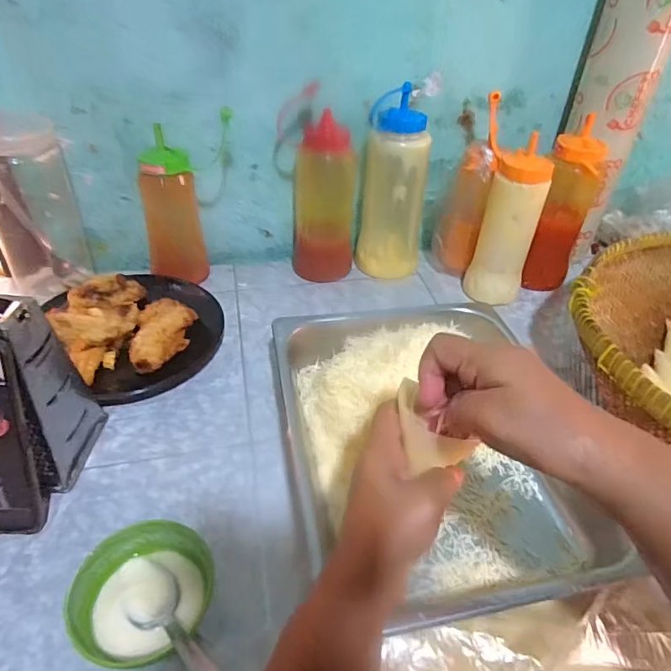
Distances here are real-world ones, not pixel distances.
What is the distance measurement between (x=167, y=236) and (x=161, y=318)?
0.438ft

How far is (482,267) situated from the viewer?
655 mm

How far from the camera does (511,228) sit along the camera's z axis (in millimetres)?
605

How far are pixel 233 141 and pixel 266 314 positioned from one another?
228 mm

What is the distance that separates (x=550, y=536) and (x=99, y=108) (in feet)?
2.18

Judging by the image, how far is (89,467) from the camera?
45.0 cm

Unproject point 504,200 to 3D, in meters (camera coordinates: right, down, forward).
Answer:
(0.207, -0.165, 0.590)

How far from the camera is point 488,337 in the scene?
550mm

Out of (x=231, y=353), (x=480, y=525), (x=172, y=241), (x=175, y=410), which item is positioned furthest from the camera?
(x=172, y=241)

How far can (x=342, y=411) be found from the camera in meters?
0.45

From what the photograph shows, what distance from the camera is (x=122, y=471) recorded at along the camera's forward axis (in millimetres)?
451

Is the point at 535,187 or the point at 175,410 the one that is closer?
the point at 175,410

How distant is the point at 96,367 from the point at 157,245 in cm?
19.5

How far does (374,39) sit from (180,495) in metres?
0.55

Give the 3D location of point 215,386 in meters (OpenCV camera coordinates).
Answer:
(-0.132, 0.056, 0.538)

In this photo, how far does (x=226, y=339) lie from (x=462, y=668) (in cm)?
41.1

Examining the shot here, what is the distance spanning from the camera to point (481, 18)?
59.9cm

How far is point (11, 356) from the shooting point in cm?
35.6

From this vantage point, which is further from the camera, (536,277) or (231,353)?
(536,277)

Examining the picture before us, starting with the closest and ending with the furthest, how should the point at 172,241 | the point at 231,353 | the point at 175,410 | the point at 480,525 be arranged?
the point at 480,525
the point at 175,410
the point at 231,353
the point at 172,241

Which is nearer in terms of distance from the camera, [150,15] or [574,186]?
[150,15]

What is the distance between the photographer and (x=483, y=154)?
624 millimetres

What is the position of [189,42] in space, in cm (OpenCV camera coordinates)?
(-16.4, -32.9, 54.2)
